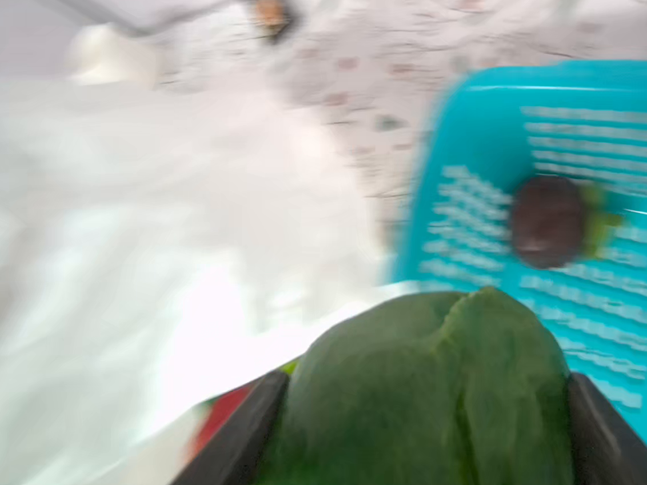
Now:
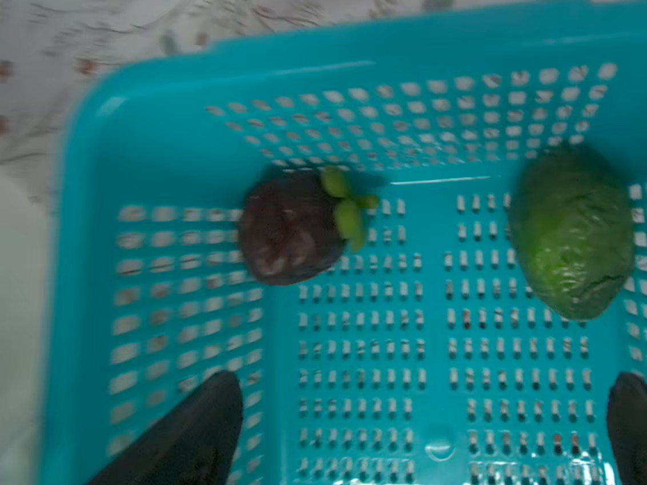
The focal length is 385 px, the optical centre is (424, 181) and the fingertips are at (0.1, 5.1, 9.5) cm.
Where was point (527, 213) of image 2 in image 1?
out of view
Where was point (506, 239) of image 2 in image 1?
out of view
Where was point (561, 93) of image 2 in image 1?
out of view
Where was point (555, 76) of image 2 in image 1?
out of view
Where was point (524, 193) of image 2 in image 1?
out of view
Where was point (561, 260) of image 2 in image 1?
out of view
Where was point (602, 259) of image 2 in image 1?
out of view
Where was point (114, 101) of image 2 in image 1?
[476, 88]
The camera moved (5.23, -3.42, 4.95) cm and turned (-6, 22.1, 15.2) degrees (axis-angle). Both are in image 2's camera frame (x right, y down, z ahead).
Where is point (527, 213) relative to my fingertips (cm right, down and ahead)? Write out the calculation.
In image 1: out of view, so can't triangulate
Depth ≈ 18.3 cm
Right of the camera = (x - centre x) * depth / focal length = (527 - 424) * 18.3 / 385 = 4.9 cm
Down from the camera = (y - centre y) * depth / focal length = (213 - 181) * 18.3 / 385 = 1.5 cm
Offset = (right, down, depth) - fingertips = (4.9, 1.5, 18.3) - (0.1, 5.1, 9.5) = (4.8, -3.6, 8.8) cm
Between the fingers? no
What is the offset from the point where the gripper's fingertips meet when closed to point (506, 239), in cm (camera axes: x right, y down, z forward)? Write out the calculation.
In image 1: out of view, so can't triangulate
Depth ≈ 22.3 cm
Right of the camera ≈ 4.7 cm
Down from the camera ≈ 3.1 cm
Offset = (right, down, depth) - fingertips = (4.7, 3.1, 22.3) - (0.1, 5.1, 9.5) = (4.6, -2.0, 12.8) cm
Between the fingers? no
